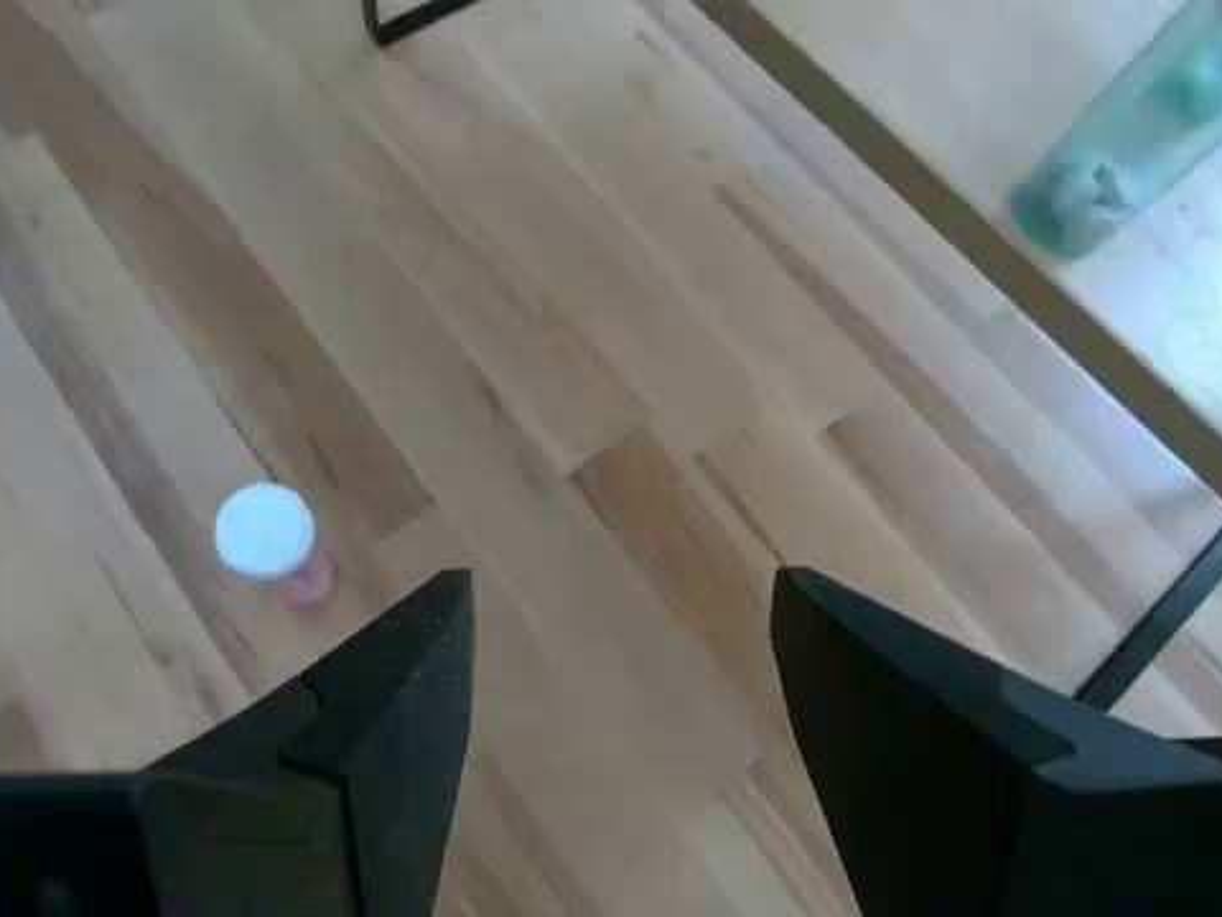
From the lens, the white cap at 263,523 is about two hundred twenty-eight millimetres away.
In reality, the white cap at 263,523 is twenty-seven millimetres wide.
